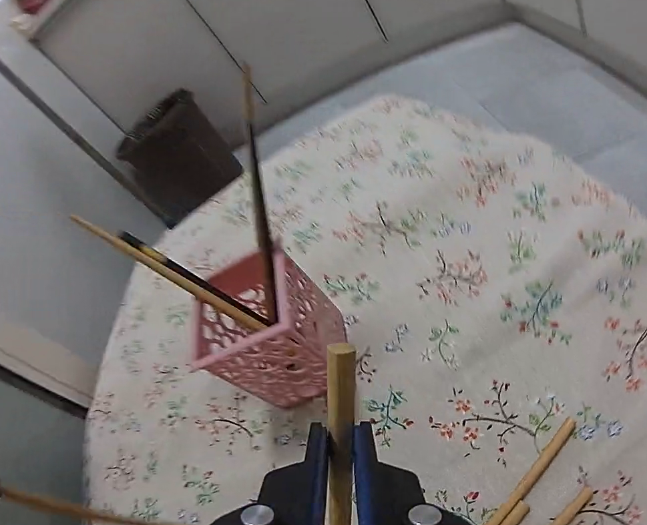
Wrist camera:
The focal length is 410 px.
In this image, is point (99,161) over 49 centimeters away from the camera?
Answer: yes
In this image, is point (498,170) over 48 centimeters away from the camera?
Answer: no
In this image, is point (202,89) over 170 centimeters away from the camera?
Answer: no
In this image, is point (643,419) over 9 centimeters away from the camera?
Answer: yes
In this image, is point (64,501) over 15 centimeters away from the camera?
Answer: yes
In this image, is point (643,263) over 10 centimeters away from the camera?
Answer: yes
